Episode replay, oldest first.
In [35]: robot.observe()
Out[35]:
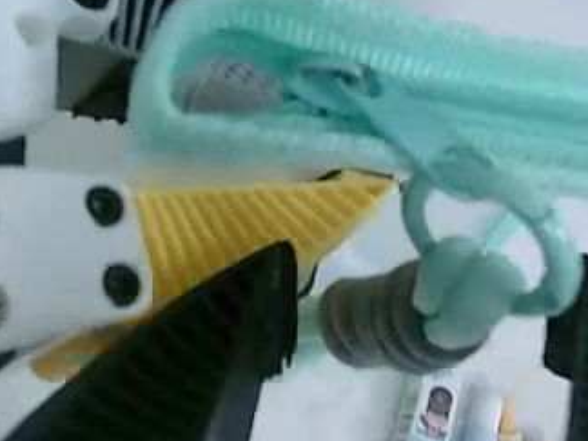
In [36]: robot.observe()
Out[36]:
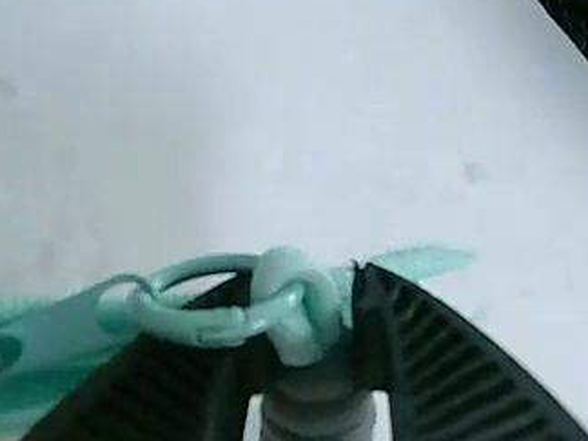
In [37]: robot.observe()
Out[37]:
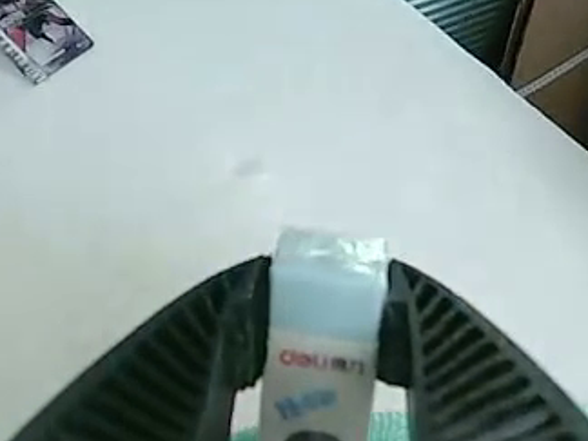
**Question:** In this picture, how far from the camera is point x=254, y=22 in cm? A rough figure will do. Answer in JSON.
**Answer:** {"answer_cm": 58}

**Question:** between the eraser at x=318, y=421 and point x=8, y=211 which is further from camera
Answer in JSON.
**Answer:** {"answer": "point x=8, y=211"}

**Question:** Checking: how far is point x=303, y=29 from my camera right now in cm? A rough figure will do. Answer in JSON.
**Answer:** {"answer_cm": 58}

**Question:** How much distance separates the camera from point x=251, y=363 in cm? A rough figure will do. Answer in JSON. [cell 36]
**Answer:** {"answer_cm": 12}

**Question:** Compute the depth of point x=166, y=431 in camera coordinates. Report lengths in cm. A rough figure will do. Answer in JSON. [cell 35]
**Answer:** {"answer_cm": 9}

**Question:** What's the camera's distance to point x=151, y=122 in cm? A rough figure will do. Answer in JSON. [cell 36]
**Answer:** {"answer_cm": 39}

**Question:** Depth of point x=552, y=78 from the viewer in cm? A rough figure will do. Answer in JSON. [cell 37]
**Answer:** {"answer_cm": 149}

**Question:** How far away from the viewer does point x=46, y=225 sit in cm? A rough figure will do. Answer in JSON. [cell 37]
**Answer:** {"answer_cm": 44}

